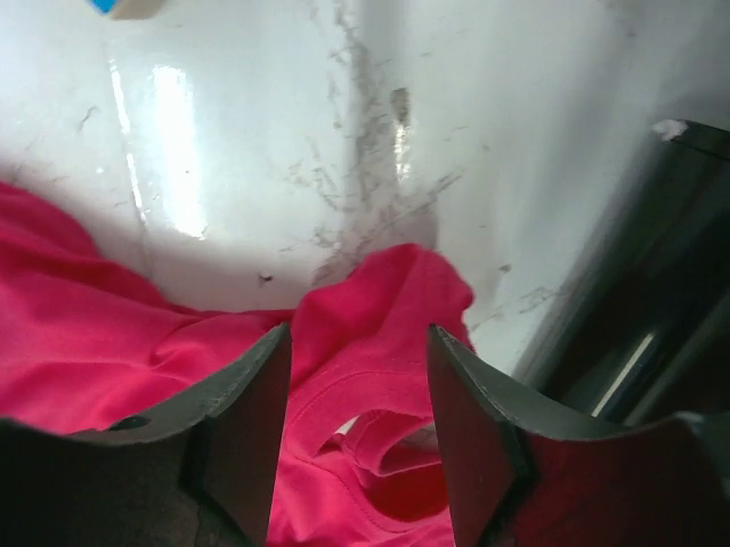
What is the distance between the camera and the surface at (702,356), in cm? The camera is separated from the surface at (702,356) by 14.7 cm.
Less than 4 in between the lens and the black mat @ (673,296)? no
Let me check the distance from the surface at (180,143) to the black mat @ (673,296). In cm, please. The estimated distance from the black mat @ (673,296) to the surface at (180,143) is 20.1 cm.
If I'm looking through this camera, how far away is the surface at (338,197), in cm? In camera coordinates, the surface at (338,197) has a depth of 19.8 cm.
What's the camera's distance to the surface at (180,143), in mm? The camera is separated from the surface at (180,143) by 182 mm.
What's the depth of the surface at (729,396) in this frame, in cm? The z-distance from the camera to the surface at (729,396) is 13.6 cm.
